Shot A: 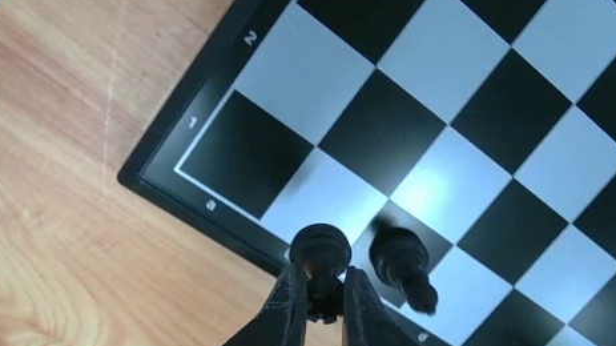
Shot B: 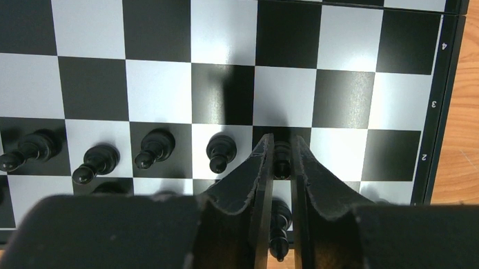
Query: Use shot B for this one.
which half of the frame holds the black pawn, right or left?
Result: left
